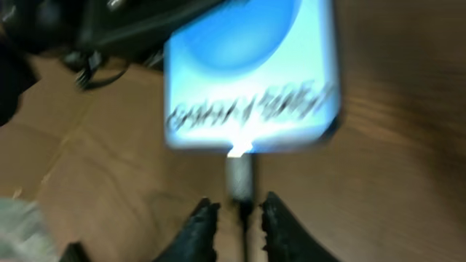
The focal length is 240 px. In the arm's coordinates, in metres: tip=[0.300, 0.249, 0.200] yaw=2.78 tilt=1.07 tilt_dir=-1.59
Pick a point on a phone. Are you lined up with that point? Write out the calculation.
Phone: pixel (253, 88)
Going straight down, the gripper lands at: (334, 251)
Gap right in the picture ~ 0.023 m, after correcting for the viewing angle (in raw pixels, the point is left of the landing spot)
Gap up in the picture ~ 0.042 m
Picture right, in the arm's axes = (cos(yaw), sin(yaw)) = (cos(2.78), sin(2.78)) = (-0.935, 0.354)
Picture up, in the arm's axes = (-sin(yaw), cos(yaw)) = (-0.354, -0.935)
Move = gap right * picture right + gap up * picture up = 0.023 * (-0.935, 0.354) + 0.042 * (-0.354, -0.935) = (-0.036, -0.031) m
Goal = tip + move = (0.300, 0.249) + (-0.036, -0.031) = (0.264, 0.218) m
Length of the move = sqrt((-0.036)**2 + (-0.031)**2) = 0.048 m
Lined up (within 0.02 m)? 0.048 >= 0.02, so no
